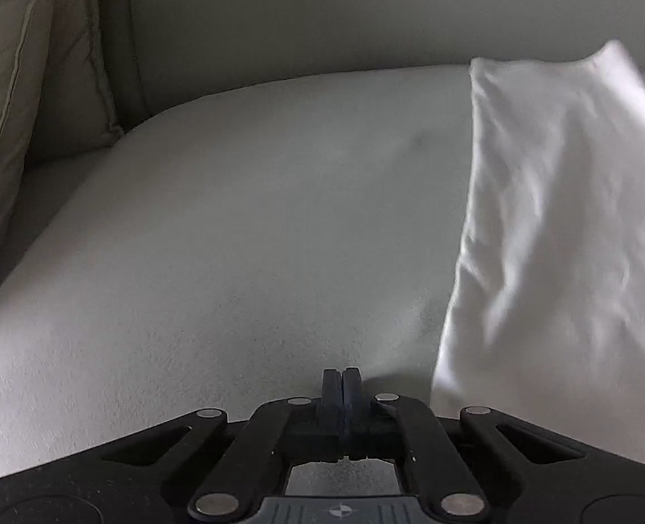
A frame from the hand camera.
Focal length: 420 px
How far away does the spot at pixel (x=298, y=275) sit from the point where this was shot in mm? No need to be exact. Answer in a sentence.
Its depth is about 148mm.
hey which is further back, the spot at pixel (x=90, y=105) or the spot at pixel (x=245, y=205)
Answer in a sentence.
The spot at pixel (x=90, y=105) is further.
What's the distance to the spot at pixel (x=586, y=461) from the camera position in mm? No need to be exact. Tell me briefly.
Roughly 62mm.
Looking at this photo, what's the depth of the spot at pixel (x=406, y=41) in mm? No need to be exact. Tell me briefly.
307mm or so.
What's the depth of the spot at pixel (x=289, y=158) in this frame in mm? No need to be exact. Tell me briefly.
207mm or so.
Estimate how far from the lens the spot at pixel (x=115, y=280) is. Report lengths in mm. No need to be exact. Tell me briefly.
Roughly 181mm from the viewpoint.
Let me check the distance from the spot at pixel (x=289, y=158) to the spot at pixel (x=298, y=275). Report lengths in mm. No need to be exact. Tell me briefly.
Best guess: 82mm.
